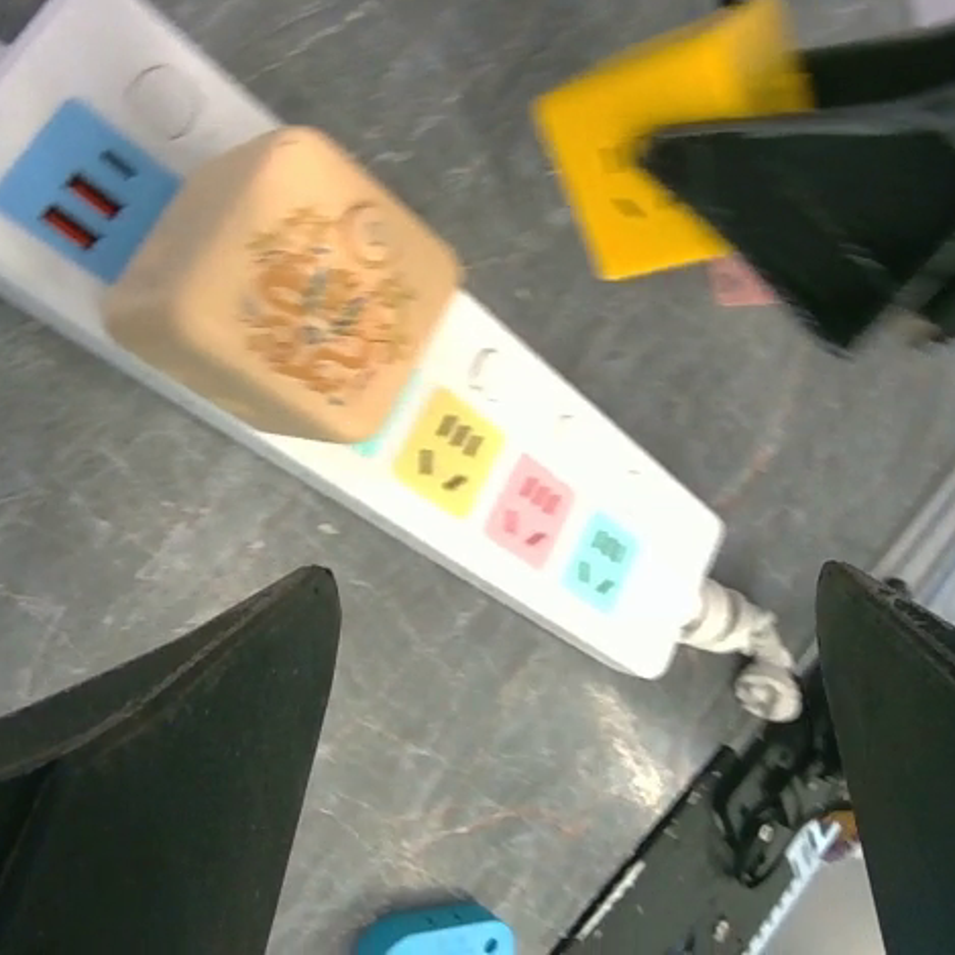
> Scanning the photo from the right edge inward, does the yellow cube at (x=717, y=70) show up later than the beige cube plug at (x=279, y=298)?
1. yes
2. no
2.
> Placing cropped thumbnails of the beige cube plug at (x=279, y=298) and the yellow cube at (x=717, y=70) side by side in their original left-to-right order, which would be at the right end, the beige cube plug at (x=279, y=298) or the yellow cube at (x=717, y=70)?
1. the yellow cube
2. the beige cube plug
1.
